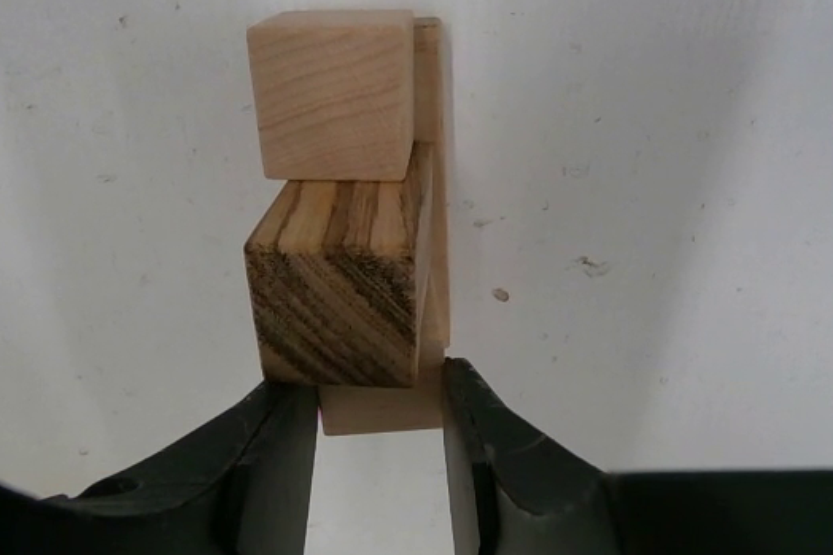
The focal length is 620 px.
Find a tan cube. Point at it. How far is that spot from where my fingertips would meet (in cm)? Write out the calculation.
Where the fingertips would meet: pixel (378, 369), depth ≈ 14.9 cm
Tan cube: pixel (329, 70), depth ≈ 11.6 cm
Ahead = object depth − fingertip depth = 11.6 − 14.9 = -3.3 cm
Right of the fingertips ≈ -0.8 cm
Down from the fingertips ≈ -5.9 cm
Distance = √(ahead² + right² + down²) = √((-3.3)² + (-0.8)² + (-5.9)²) = 6.8 cm
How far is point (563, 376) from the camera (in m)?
0.205
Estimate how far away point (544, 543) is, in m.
0.046
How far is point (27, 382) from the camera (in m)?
0.223
